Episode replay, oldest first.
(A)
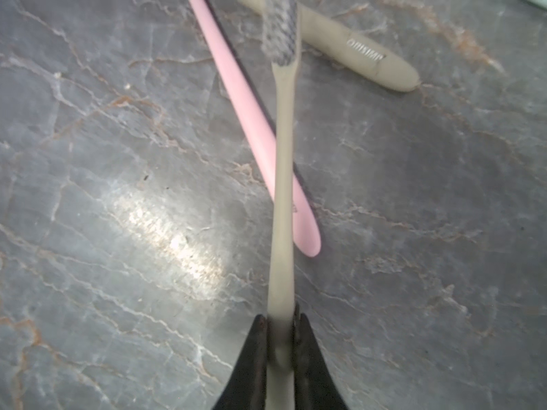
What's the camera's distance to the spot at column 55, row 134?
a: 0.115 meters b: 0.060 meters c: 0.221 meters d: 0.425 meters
a: 0.115 meters
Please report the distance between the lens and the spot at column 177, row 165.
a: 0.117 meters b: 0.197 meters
a: 0.117 meters
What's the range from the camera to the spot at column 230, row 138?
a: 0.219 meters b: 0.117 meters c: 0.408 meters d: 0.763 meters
b: 0.117 meters
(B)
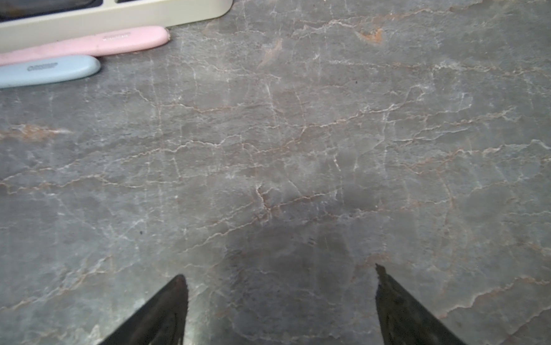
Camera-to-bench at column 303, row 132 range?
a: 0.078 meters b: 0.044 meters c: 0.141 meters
c: 0.141 meters
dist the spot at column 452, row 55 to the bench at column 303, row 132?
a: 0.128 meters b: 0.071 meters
a: 0.128 meters
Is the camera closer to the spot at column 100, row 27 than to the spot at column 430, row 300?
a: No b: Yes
a: No
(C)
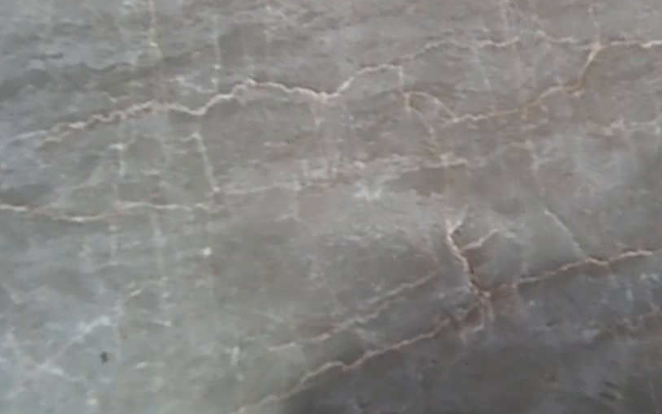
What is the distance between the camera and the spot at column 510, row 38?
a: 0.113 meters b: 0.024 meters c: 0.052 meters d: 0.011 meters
a: 0.113 meters
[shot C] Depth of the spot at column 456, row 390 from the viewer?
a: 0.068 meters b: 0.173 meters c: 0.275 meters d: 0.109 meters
d: 0.109 meters
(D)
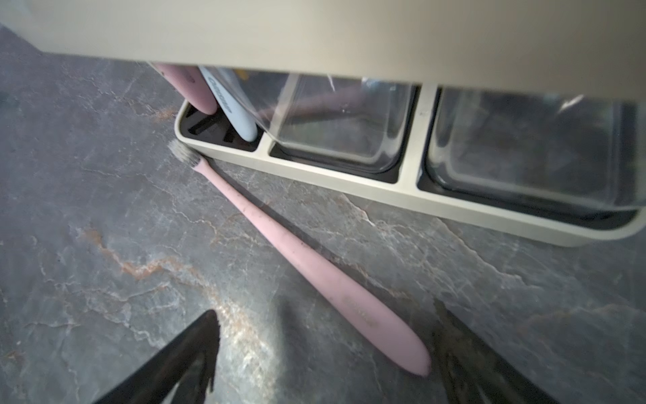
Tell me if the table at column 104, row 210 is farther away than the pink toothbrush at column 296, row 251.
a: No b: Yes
b: Yes
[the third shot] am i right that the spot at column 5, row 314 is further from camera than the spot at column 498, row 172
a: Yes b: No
a: Yes
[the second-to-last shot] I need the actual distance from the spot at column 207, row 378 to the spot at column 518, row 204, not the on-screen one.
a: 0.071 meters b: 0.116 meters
a: 0.071 meters
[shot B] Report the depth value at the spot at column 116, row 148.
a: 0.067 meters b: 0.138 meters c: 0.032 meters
b: 0.138 meters
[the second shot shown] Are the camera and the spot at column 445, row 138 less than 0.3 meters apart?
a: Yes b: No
a: Yes
